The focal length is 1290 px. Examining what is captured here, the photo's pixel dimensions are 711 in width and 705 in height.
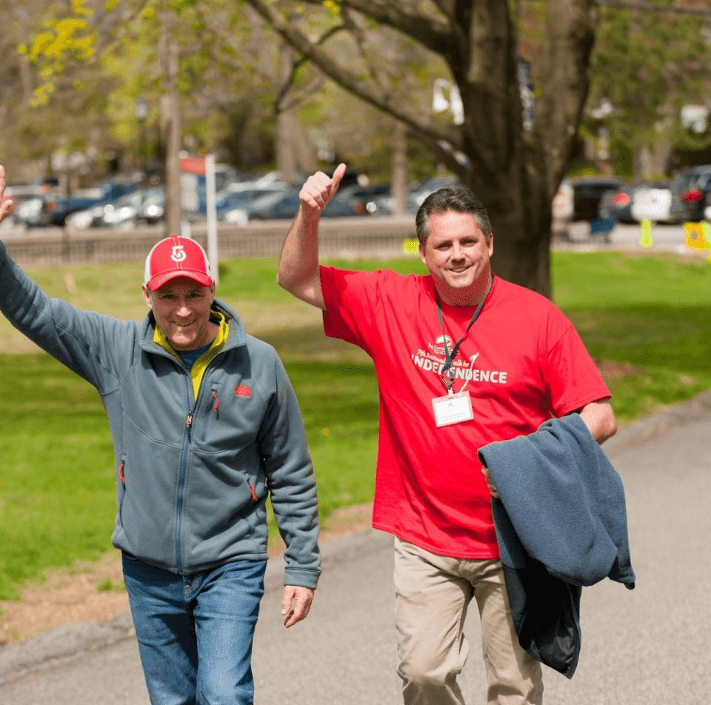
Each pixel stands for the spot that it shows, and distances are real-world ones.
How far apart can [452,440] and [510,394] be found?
228 millimetres

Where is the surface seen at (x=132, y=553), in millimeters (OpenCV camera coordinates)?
(-673, 608, 3912)

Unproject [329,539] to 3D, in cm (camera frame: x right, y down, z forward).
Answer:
(-15, 112, 775)

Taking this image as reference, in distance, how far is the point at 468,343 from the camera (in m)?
4.02

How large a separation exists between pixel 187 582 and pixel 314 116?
180ft

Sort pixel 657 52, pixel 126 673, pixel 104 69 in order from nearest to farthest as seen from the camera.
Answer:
pixel 126 673
pixel 657 52
pixel 104 69

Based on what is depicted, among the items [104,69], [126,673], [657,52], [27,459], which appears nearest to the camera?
[126,673]

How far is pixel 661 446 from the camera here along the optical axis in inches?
424

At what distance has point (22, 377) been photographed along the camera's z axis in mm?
14562

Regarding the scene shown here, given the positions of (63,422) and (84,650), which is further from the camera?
(63,422)

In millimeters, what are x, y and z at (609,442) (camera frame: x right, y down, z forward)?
(2073, 733, 10547)

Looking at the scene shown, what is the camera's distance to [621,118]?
51.8m

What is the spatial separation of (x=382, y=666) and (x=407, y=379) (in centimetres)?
210

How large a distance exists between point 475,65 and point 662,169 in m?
45.2

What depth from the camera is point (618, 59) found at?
161ft

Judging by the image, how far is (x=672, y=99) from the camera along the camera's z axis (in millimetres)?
50469

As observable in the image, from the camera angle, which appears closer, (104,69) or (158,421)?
(158,421)

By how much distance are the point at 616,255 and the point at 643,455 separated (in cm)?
1848

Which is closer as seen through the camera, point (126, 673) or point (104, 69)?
point (126, 673)

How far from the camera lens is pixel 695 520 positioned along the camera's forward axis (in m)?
8.19

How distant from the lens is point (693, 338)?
663 inches

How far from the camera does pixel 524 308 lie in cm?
405

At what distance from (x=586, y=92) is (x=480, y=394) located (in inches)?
397
